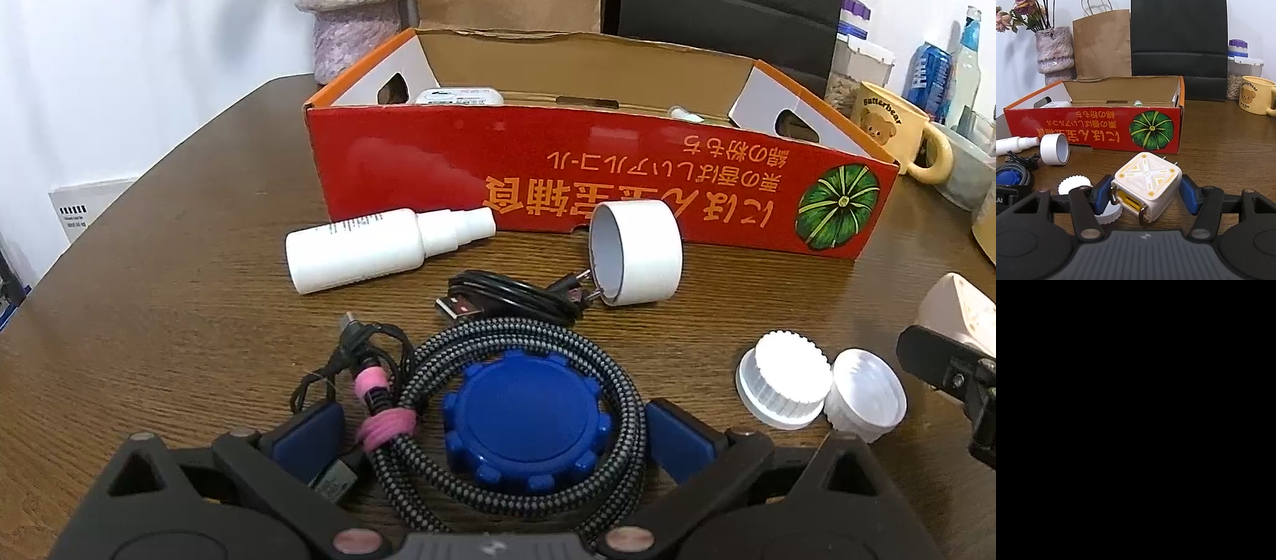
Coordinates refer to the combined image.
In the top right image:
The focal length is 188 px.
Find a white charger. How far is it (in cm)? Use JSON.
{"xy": [1147, 185], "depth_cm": 11.8}
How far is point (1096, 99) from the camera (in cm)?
49.1
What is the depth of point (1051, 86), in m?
0.429
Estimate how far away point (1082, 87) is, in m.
0.480
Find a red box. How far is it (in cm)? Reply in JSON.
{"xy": [1096, 126], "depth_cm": 26.1}
